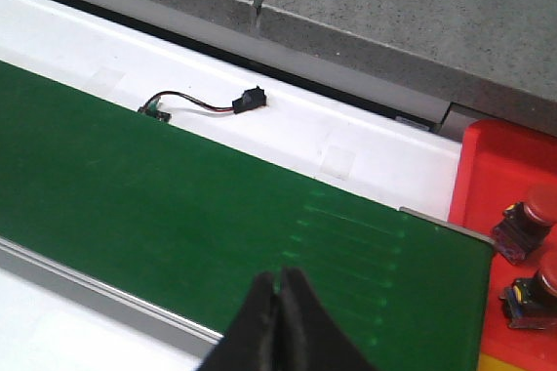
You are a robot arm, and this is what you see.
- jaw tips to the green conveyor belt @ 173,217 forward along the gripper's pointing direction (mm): 232
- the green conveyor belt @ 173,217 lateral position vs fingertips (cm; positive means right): -8.2
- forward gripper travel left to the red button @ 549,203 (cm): 26.5
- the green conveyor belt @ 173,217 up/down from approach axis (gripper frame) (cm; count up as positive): -8.6
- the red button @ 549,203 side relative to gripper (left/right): right
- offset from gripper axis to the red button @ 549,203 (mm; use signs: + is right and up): (218, -87)
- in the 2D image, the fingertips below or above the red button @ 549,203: below
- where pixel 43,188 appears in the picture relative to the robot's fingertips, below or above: above
